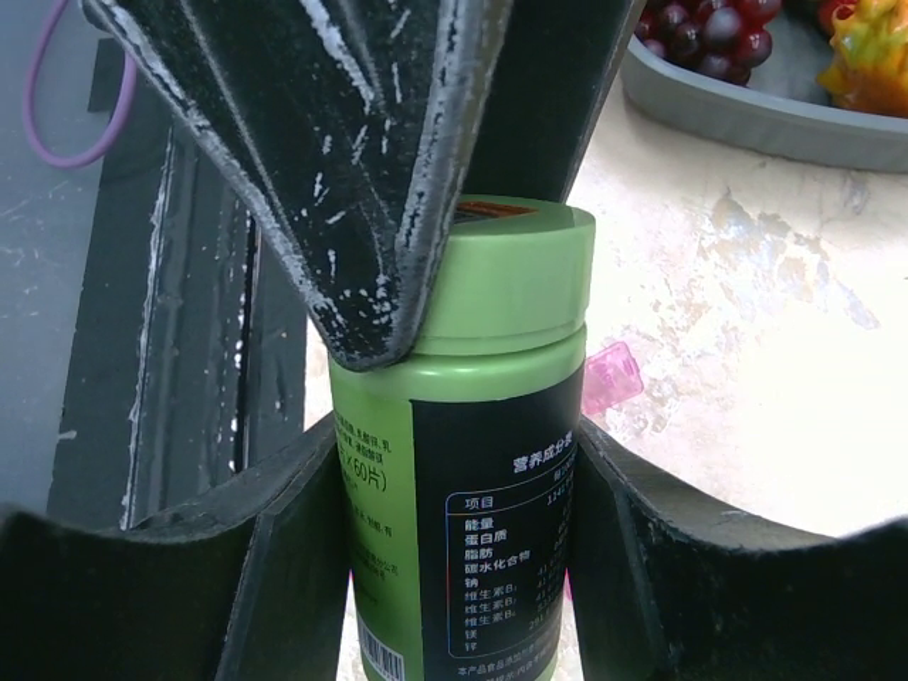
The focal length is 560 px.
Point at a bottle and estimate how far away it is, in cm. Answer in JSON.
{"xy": [458, 436], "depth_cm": 9.0}
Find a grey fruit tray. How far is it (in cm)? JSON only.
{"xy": [781, 117], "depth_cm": 29.5}
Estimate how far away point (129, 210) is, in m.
0.375
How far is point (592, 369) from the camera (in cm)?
29.1
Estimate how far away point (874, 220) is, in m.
0.334
